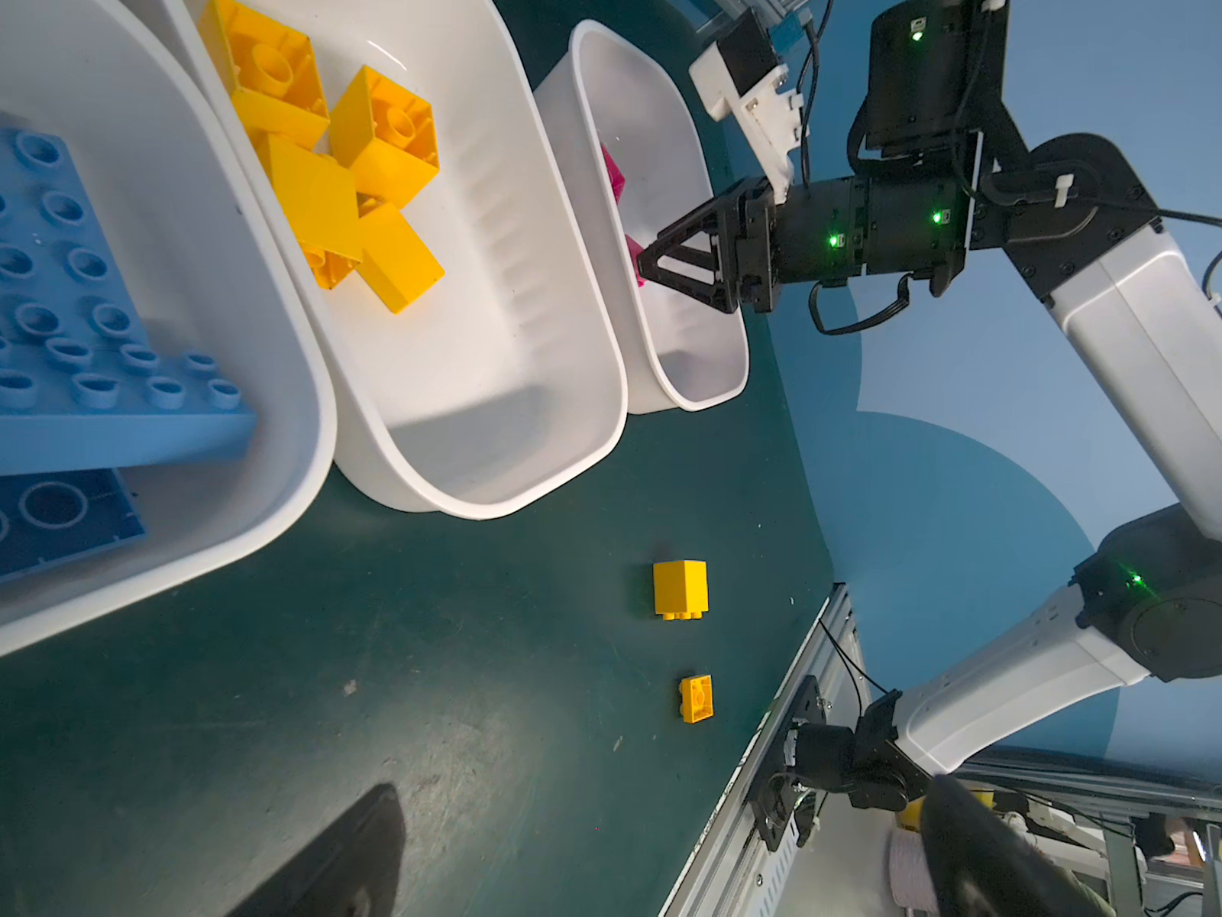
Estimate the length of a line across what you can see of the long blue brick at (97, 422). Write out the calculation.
Real span ≈ 3.5 cm
Edge pixels: (97, 350), (97, 468)
Apparent span = 468 - 350 = 118 px
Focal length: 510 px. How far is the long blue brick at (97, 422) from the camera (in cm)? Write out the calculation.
Depth = focal length * real span / apparent span = 510 * 3.5 / 118 = 15.1 cm
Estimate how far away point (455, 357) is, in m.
0.29
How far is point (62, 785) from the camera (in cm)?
15.9
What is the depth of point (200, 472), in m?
0.18
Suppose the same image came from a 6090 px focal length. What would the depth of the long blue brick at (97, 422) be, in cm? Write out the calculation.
Depth = focal length * real span / apparent span = 6090 * 3.5 / 118 = 180.6 cm
